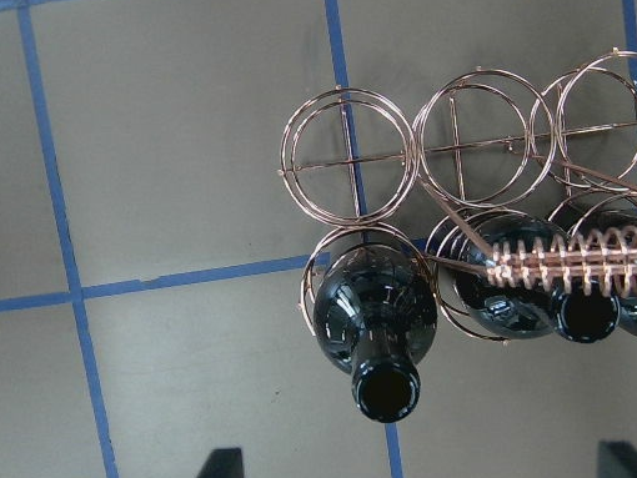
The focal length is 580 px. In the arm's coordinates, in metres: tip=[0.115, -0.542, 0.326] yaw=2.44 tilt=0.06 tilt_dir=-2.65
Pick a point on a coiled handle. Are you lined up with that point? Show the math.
Coiled handle: pixel (632, 261)
Going straight down, the gripper lands at: (399, 374)
Offset right in the image ≈ 0.063 m
Offset up in the image ≈ 0.051 m
Image right, in the arm's axes = (cos(yaw), sin(yaw)) = (cos(2.44), sin(2.44)) = (-0.764, 0.645)
Image up, in the arm's axes = (-sin(yaw), cos(yaw)) = (-0.645, -0.764)
Move = offset right · image right + offset up · image up = 0.063 · (-0.764, 0.645) + 0.051 · (-0.645, -0.764) = (-0.081, 0.002) m
Target = tip + move = (0.115, -0.542) + (-0.081, 0.002) = (0.034, -0.540) m
Distance to move = √((-0.081)² + 0.002²) = 0.081 m
Lined up (within 0.02 m)? 0.081 ≥ 0.02, so no
